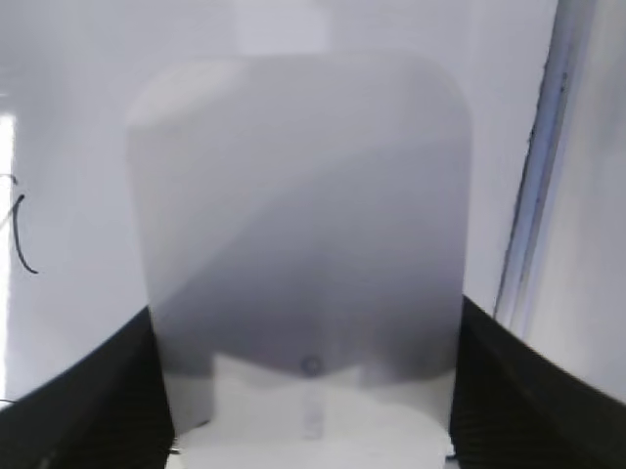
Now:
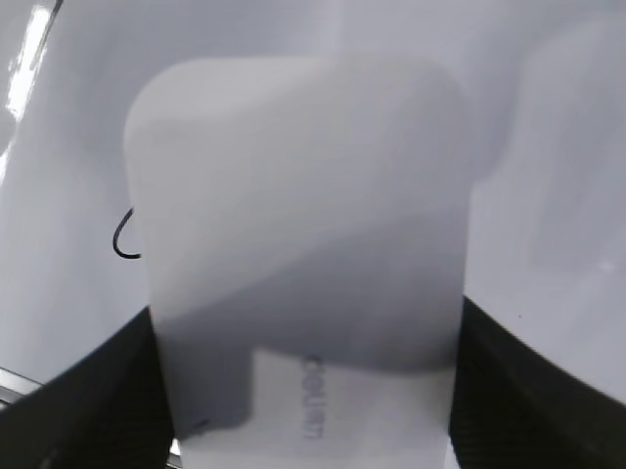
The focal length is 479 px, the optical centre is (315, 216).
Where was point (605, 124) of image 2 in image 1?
[348, 26]
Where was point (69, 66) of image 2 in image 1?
out of view
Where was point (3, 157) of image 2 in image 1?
out of view
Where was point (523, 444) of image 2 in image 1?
on the gripper
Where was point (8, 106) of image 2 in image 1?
out of view
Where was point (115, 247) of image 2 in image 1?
out of view
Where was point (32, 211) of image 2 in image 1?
out of view
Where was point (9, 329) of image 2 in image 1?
out of view
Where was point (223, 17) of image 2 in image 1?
out of view
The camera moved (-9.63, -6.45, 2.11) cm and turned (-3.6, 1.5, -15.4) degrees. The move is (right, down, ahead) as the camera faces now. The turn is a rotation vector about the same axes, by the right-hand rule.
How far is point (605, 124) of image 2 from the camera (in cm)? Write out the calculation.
Same point in image 1: (348, 26)
Lens distortion: small
Corrected for the turn = (348, 26) rotated by (3.6, -1.5, 15.4) degrees = (391, 6)
Parallax in x = 391 - 605 = -214 px
Pixels from centre = 391 - 315 = 76 px
Depth = (focal length * move right - pixels from centre * move ahead) / parallax = (479 * (-9.63) - 76 * 2.11) / (-214) = (-4612.77 - 160.36) / (-214) = -4773.13 / (-214) = 22.3 cm
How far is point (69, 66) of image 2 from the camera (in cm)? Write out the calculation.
Same point in image 1: out of view, so can't triangulate
Estimated depth ~ 22.7 cm
